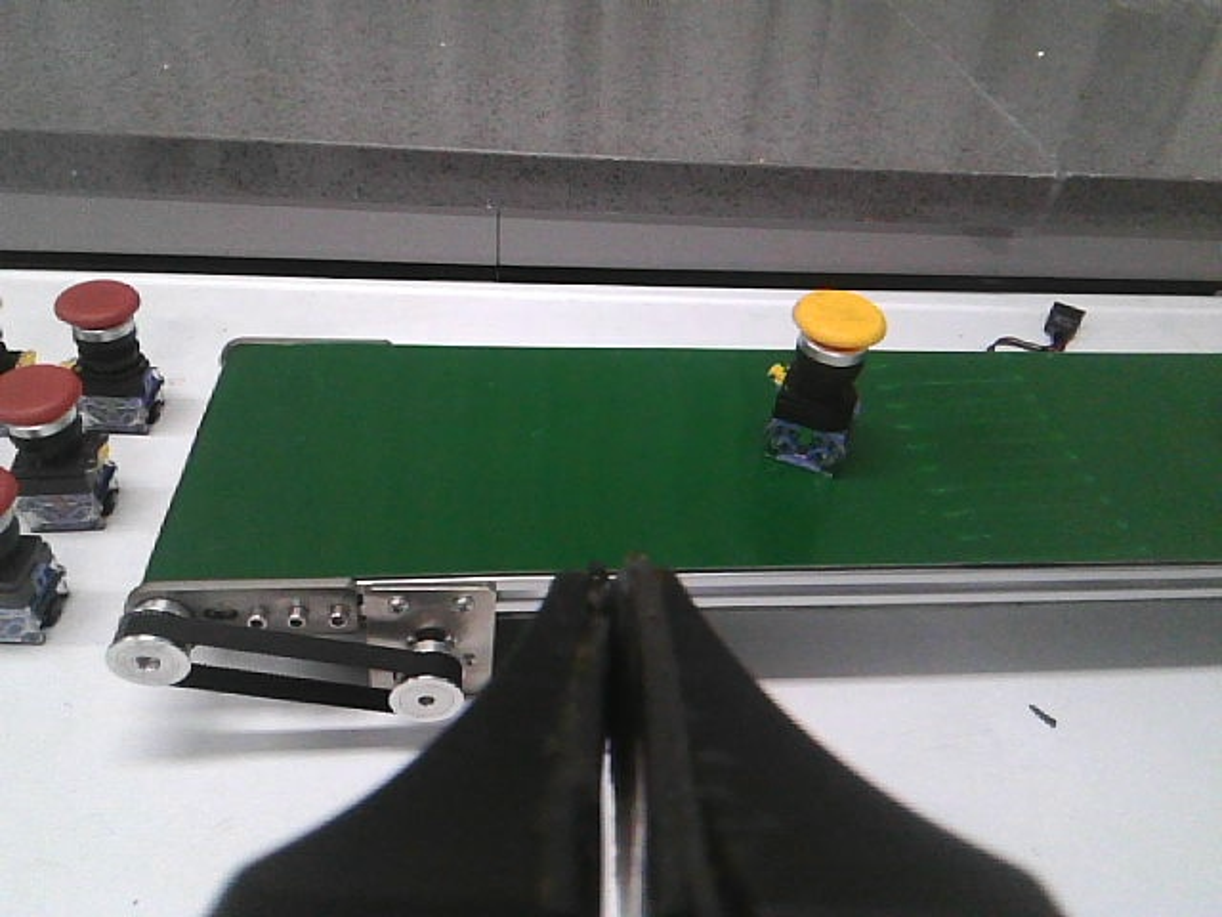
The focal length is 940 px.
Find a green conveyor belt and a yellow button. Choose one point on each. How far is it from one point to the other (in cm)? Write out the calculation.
Green conveyor belt: pixel (350, 459), depth ≈ 40.3 cm
Yellow button: pixel (837, 319), depth ≈ 39.8 cm
Offset in the image plane ≈ 21.5 cm
Depth offset = 40.3 - 39.8 = 0.5 cm
Distance = √(offset in the image plane² + depth offset²) = √(21.5² + 0.5²) = 21.5 cm
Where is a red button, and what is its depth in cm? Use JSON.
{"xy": [96, 304], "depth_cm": 46.3}
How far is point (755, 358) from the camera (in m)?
0.487
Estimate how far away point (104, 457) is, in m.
0.446
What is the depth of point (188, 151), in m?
0.573
